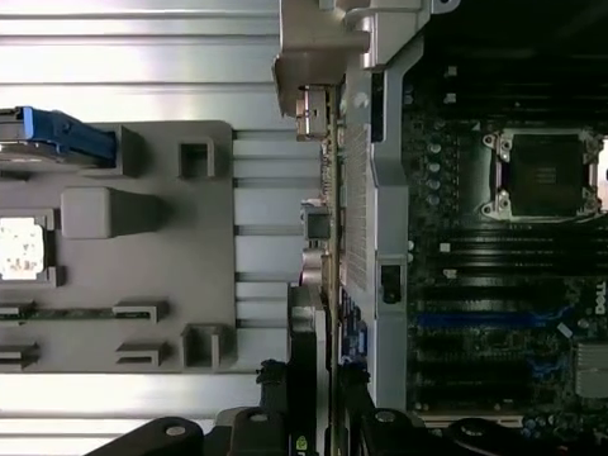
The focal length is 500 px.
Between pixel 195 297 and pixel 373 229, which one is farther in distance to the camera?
pixel 195 297

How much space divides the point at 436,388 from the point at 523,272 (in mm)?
118

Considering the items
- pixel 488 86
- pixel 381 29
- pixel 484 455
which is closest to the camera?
pixel 484 455

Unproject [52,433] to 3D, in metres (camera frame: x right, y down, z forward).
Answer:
(-0.220, 0.180, 0.423)

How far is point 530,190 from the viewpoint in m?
0.41

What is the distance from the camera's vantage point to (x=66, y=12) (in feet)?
1.34

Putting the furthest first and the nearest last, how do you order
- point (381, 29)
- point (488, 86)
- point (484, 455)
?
1. point (488, 86)
2. point (381, 29)
3. point (484, 455)

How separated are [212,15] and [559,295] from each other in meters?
0.37

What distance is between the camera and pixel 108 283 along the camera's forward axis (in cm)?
41.2

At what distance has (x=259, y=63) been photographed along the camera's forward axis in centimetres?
41.4

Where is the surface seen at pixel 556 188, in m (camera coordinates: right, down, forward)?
(0.203, -0.032, 0.408)

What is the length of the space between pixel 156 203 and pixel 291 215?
11.3 cm

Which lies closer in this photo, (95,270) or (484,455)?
(484,455)

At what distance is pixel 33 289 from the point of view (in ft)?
1.33

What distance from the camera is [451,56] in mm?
392

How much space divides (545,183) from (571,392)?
174 mm

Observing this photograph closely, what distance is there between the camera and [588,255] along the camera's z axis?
0.41 m

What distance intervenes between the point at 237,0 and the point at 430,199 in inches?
8.96

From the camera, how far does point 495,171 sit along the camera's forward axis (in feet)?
1.33

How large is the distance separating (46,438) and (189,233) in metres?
0.22

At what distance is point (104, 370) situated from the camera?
0.41 metres

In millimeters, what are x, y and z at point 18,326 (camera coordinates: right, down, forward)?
(-227, 78, 384)

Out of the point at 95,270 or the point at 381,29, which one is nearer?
the point at 381,29
